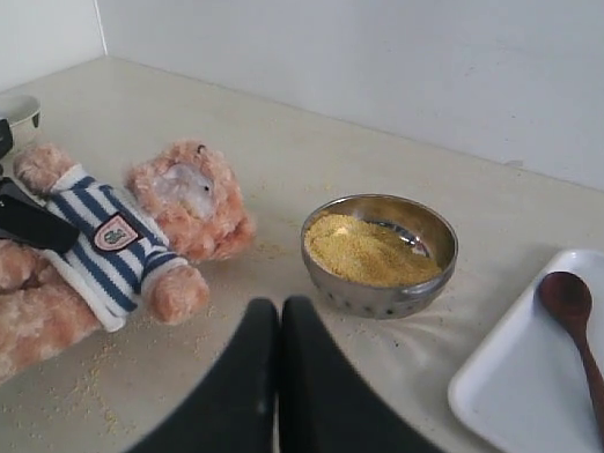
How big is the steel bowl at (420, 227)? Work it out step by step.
Actual size ≈ 13.3 cm
Edges: (302, 256), (456, 256)
Size in the image = 456 - 302 = 154 px
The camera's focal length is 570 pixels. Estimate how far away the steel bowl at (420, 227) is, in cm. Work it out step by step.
Depth = focal length × actual size / size in the image = 570 × 13.3 / 154 = 49.2 cm
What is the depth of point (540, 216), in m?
0.641
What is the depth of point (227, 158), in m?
0.783
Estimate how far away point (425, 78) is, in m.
0.755
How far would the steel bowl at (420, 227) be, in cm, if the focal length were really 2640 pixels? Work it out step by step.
Depth = focal length × actual size / size in the image = 2640 × 13.3 / 154 = 228.0 cm
